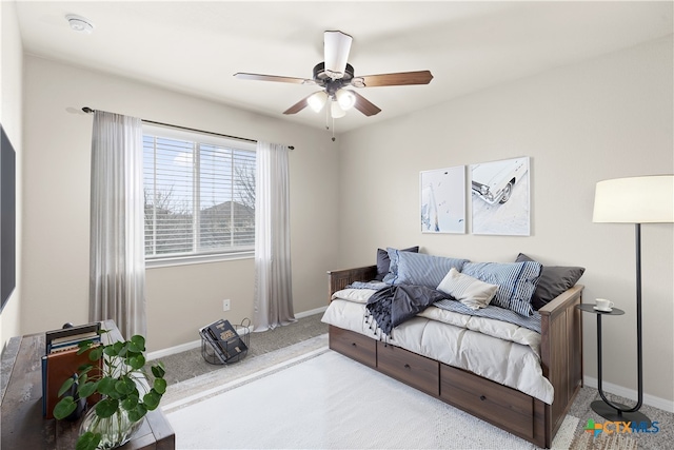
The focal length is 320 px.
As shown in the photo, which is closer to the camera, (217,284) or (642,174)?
(642,174)

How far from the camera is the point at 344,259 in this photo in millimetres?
4574

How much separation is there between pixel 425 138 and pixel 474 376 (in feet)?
8.10

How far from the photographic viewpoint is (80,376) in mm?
990

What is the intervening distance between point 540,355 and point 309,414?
149 centimetres

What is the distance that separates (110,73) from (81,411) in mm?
2732

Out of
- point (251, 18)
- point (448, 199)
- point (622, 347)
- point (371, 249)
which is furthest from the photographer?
point (371, 249)

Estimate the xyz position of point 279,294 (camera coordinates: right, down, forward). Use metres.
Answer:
(-0.70, 0.84, 3.91)

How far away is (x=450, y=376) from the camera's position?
7.22 feet

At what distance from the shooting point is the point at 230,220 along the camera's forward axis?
369cm

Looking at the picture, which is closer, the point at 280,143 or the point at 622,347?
the point at 622,347

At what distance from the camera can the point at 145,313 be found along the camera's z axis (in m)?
2.96

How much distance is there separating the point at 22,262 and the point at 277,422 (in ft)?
7.19

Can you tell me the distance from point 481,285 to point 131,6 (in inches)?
118

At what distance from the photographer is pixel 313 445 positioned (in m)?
1.88

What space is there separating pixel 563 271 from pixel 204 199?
337 cm

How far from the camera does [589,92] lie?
8.27 feet

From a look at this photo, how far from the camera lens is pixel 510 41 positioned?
228 cm

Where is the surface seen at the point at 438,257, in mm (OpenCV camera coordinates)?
(1005, 323, 3191)

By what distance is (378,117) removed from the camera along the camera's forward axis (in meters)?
3.93

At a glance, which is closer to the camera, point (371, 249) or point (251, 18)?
point (251, 18)

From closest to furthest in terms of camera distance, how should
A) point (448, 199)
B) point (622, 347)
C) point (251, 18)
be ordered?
1. point (251, 18)
2. point (622, 347)
3. point (448, 199)

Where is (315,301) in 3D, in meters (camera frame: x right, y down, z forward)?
(-0.29, 1.05, 4.39)
